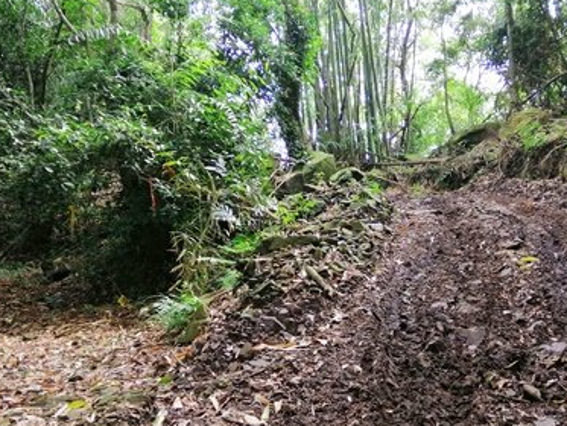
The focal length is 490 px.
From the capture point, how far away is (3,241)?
293 inches

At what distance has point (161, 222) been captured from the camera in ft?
15.0

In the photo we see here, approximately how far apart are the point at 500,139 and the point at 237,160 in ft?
18.2

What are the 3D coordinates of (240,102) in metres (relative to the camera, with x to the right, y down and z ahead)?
(-0.44, -1.17, 5.27)

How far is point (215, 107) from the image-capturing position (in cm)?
504

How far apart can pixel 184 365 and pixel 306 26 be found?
7.04m

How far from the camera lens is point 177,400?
224cm

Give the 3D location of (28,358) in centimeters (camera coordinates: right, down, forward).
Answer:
(-160, 92, 317)

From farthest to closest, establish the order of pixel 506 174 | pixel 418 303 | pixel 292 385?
pixel 506 174 → pixel 418 303 → pixel 292 385

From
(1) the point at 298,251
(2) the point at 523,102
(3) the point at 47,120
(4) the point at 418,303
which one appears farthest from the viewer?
(2) the point at 523,102

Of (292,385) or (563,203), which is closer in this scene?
(292,385)

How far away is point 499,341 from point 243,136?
3.39m

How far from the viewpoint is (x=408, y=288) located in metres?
3.17

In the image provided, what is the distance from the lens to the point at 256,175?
5.02 meters

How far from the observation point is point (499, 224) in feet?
13.9

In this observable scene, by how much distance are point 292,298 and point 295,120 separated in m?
5.73

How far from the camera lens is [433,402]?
2.01 m

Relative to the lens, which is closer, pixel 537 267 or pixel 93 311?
pixel 537 267

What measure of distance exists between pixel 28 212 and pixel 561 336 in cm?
616

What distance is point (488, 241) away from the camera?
3832mm

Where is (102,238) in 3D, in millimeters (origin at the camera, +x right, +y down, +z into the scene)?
(-1849, 265, 5150)

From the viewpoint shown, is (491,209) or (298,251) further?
(491,209)

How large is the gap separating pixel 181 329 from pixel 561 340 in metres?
2.22
